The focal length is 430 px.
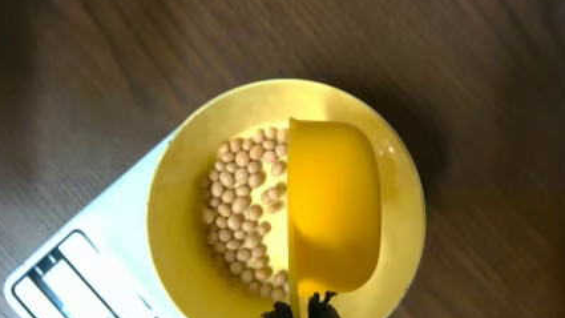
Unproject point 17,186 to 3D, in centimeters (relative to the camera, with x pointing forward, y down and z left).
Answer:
(25.8, 1.7, 15.8)

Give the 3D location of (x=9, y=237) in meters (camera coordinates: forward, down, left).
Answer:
(0.255, 0.047, 0.163)

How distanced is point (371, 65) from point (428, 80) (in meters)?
0.038

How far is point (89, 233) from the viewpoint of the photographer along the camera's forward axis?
9.32 inches

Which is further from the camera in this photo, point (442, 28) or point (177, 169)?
point (442, 28)

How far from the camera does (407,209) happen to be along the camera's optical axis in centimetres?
18.5

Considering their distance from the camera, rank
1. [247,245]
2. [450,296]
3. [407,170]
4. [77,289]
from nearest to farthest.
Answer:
1. [407,170]
2. [247,245]
3. [77,289]
4. [450,296]

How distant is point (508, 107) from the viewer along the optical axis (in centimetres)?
27.6

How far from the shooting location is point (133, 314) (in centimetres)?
23.5

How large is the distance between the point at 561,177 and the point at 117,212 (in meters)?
0.275

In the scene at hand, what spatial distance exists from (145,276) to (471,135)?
21.5cm

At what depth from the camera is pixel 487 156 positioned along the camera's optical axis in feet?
0.896

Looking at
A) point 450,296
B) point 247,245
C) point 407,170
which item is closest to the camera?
point 407,170

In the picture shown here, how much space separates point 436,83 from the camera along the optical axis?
10.83 inches

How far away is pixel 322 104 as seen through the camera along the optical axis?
191 mm

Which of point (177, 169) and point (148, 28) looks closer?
point (177, 169)

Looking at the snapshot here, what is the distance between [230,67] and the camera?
27.0 cm

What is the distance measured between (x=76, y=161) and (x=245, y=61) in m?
0.118

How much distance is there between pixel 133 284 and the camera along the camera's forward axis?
0.235 m

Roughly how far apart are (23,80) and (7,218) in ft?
0.273

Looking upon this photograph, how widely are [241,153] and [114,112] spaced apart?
0.099m

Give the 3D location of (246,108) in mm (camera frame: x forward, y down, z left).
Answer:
(195, -22, 16)
